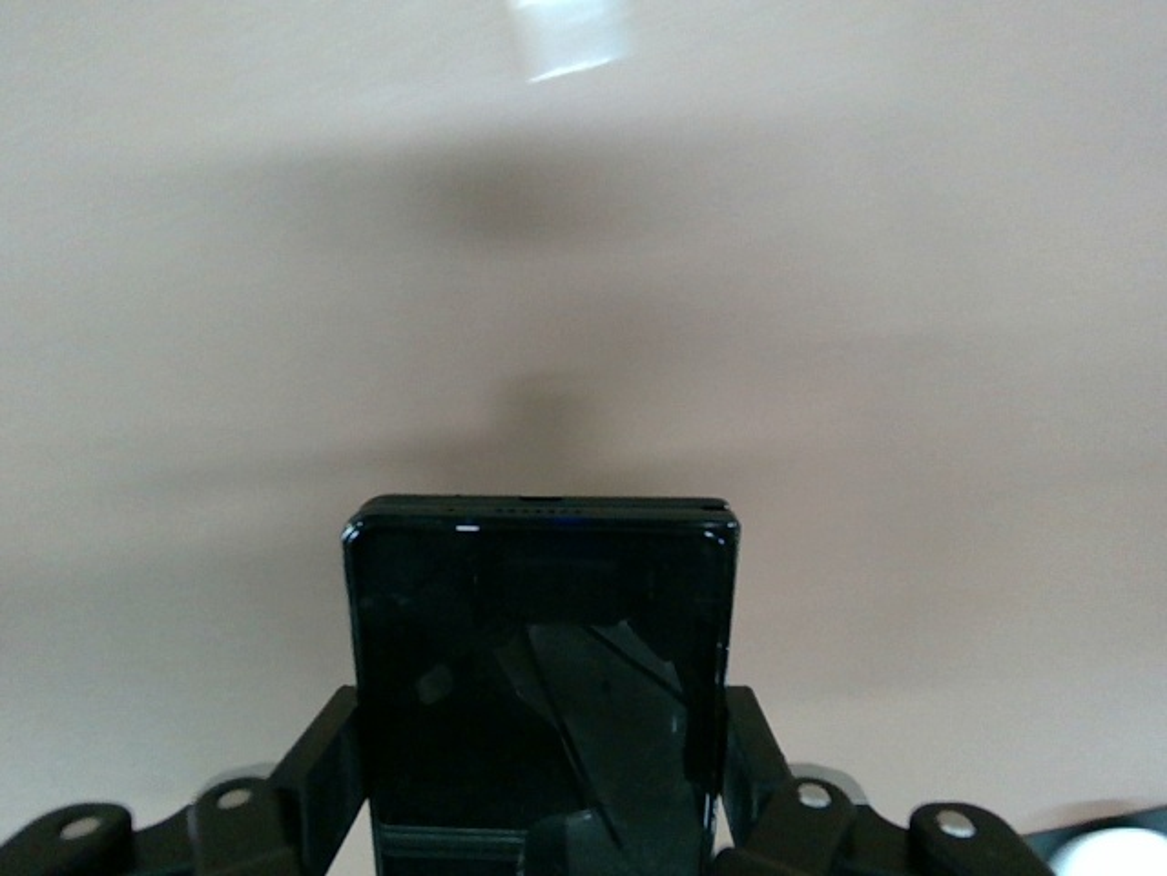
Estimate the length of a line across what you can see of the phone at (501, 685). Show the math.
True size ≈ 6.9 cm
Edge pixels: (358, 685), (722, 685)
Apparent size = 722 - 358 = 364 px
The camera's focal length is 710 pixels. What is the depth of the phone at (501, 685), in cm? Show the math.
Distance from the camera = focal length × true size / apparent size = 710 × 6.9 / 364 = 13.5 cm
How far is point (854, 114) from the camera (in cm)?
20.4
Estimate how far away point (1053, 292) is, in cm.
23.5
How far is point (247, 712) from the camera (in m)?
0.285
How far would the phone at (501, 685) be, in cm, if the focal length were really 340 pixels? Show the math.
Distance from the camera = focal length × true size / apparent size = 340 × 6.9 / 364 = 6.4 cm
